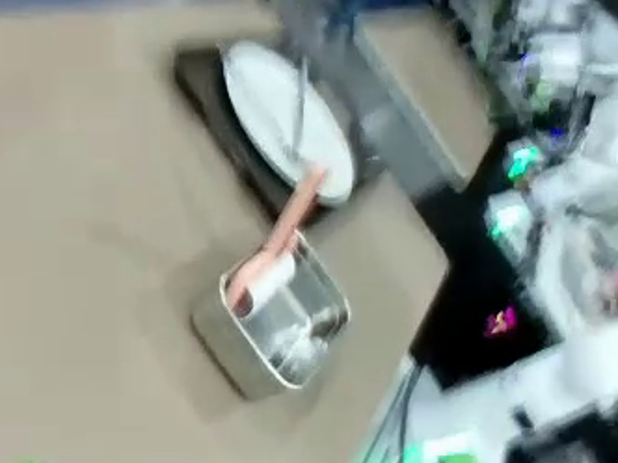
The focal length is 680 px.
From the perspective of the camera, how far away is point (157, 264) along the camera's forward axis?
2.025 feet

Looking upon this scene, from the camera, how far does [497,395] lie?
1.028 m

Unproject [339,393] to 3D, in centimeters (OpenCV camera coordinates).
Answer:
(3.6, 17.9, 73.7)

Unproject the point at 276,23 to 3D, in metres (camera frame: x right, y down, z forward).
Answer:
(-0.052, -0.372, 1.167)

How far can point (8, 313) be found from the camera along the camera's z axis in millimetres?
463

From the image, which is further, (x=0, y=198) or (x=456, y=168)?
(x=456, y=168)

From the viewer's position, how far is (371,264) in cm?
95.5

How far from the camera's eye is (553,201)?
209.4 centimetres

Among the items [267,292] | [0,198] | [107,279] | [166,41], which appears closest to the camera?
[0,198]

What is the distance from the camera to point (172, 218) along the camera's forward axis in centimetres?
67.0

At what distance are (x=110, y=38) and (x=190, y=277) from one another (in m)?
0.314

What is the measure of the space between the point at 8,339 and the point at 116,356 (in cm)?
9.8

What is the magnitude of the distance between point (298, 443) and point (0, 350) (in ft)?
1.030

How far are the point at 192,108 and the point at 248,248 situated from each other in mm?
194

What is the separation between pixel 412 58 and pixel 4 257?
6.445 feet

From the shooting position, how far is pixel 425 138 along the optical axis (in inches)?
79.08

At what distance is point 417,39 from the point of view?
2.482 meters

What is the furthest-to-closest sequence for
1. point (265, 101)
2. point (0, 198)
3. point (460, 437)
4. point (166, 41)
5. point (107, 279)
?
point (460, 437) > point (265, 101) > point (166, 41) > point (107, 279) > point (0, 198)

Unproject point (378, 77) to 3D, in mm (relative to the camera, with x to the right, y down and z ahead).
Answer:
(217, -470, 2022)

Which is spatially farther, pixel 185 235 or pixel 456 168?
pixel 456 168

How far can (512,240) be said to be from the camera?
208.0 cm

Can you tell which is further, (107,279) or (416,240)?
(416,240)

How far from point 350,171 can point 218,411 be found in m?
0.509
